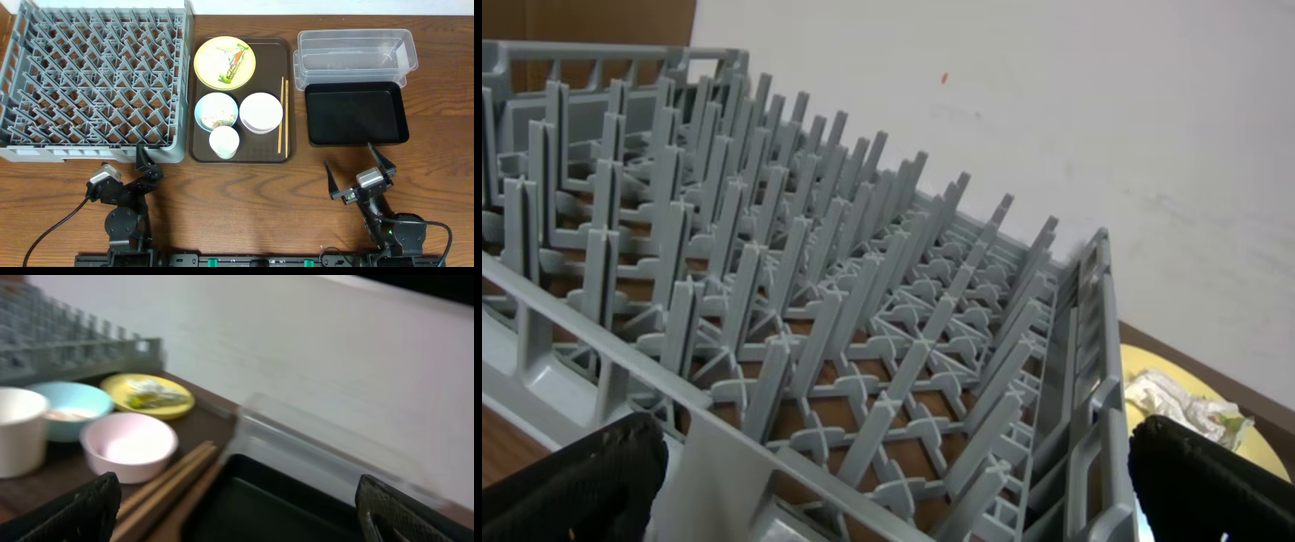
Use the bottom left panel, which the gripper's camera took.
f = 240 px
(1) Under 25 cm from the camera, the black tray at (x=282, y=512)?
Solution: no
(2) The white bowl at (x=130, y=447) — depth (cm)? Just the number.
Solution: 37.0
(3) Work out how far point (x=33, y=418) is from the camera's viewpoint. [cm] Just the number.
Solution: 25.6
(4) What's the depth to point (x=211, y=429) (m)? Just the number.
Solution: 0.500
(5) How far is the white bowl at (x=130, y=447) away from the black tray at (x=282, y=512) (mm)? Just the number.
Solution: 249
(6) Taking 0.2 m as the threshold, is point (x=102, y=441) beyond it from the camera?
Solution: yes
